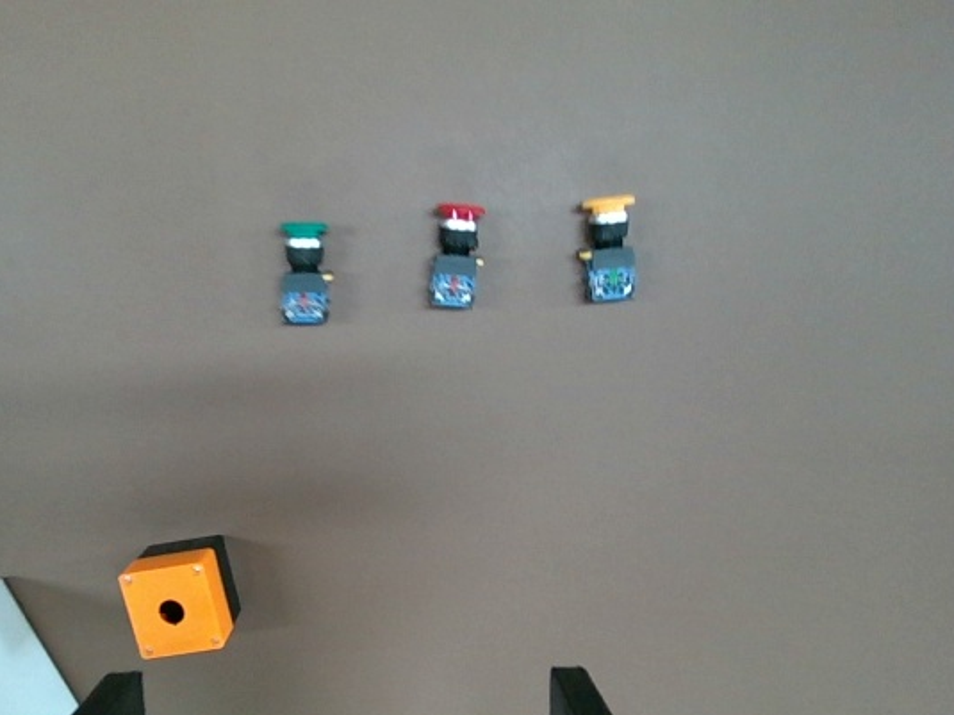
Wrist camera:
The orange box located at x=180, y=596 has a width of 9 cm.
